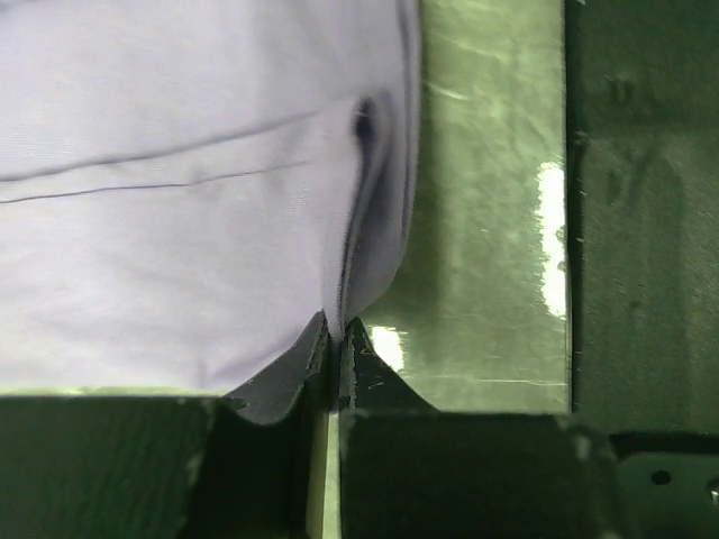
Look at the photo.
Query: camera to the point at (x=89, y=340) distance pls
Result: 20.7 centimeters
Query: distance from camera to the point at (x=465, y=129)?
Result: 14.6 centimeters
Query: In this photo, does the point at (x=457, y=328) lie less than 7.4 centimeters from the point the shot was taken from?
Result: no
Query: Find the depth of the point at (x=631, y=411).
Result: 15.8 centimeters
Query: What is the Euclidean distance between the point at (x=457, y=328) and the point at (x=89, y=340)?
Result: 17.1 centimeters
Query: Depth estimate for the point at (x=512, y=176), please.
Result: 14.6 centimeters
